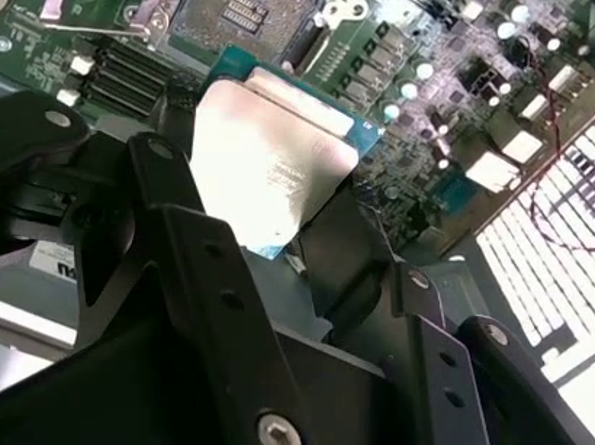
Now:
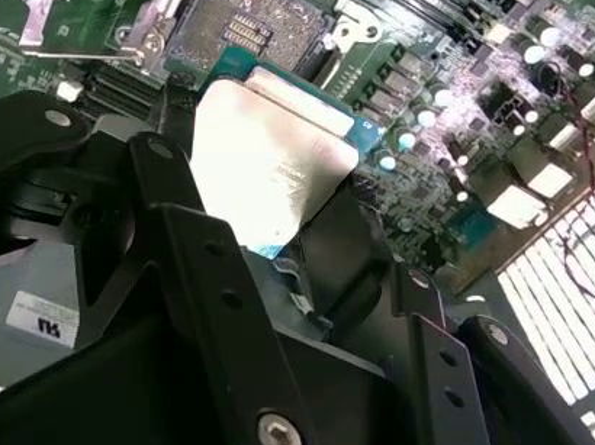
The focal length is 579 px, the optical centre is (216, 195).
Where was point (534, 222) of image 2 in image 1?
[509, 186]
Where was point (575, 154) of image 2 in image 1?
[546, 123]
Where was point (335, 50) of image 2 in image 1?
[325, 27]
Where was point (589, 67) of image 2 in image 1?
[557, 42]
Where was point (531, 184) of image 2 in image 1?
[506, 150]
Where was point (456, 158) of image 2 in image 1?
[437, 128]
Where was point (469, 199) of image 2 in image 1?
[450, 167]
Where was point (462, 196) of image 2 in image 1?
[443, 163]
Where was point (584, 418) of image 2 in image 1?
[547, 354]
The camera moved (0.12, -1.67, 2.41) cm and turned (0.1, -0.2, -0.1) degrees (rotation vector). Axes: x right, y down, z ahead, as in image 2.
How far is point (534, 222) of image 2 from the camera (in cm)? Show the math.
In image 1: (509, 186)
Lens distortion: small
With the camera's turn undone = (509, 186) rotated by (-0.1, 0.2, 0.1) degrees = (512, 188)
Shift in y = 188 - 222 = -34 px
Pixels from centre = 188 - 195 = -7 px
Depth = (focal length * move down - pixels from centre * move ahead) / shift = (579 * (-1.67) - (-7) * 2.41) / (-34) = (-966.93 - (-16.87)) / (-34) = -950.06 / (-34) = 27.9 cm
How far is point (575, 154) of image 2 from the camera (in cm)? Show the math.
In image 1: (546, 123)
Lens distortion: small
With the camera's turn undone = (546, 123) rotated by (-0.1, 0.2, 0.1) degrees = (549, 124)
Shift in y = 124 - 154 = -30 px
Pixels from centre = 124 - 195 = -71 px
Depth = (focal length * move down - pixels from centre * move ahead) / shift = (579 * (-1.67) - (-71) * 2.41) / (-30) = (-966.93 - (-171.11)) / (-30) = -795.82 / (-30) = 26.5 cm
